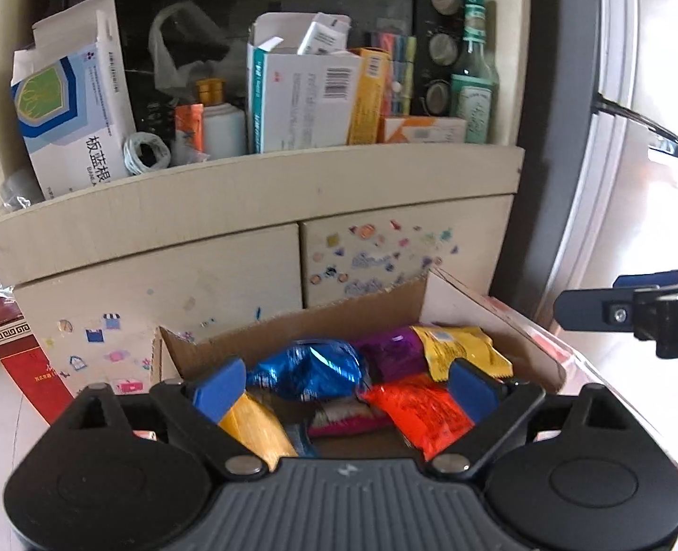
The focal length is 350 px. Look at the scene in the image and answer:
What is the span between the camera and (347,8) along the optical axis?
27.9cm

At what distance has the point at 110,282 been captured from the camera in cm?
23.9

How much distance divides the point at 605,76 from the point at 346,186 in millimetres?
344

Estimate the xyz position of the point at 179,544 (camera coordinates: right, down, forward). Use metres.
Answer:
(-0.025, 0.041, 0.038)

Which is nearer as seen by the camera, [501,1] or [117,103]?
[117,103]

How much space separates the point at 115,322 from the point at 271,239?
15.6 centimetres

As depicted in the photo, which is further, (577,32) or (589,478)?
(577,32)

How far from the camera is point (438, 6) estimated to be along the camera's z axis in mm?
300

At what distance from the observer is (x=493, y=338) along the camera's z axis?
11.72 inches

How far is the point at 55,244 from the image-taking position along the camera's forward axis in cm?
20.3

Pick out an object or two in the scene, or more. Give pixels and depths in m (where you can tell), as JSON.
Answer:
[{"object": "cream cabinet", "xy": [257, 188], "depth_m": 0.257}, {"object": "red box", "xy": [26, 363]}, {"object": "green glass bottle", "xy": [474, 75]}, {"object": "cardboard box", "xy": [305, 328], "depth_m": 0.336}]

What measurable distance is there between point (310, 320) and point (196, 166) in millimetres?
176

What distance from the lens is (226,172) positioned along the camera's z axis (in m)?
0.241

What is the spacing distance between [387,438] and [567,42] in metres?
0.496

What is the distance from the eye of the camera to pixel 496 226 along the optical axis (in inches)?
15.52

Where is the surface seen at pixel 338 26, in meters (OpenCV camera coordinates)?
(-0.001, -0.178, 0.205)

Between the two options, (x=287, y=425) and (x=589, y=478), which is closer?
(x=589, y=478)

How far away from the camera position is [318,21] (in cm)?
19.7
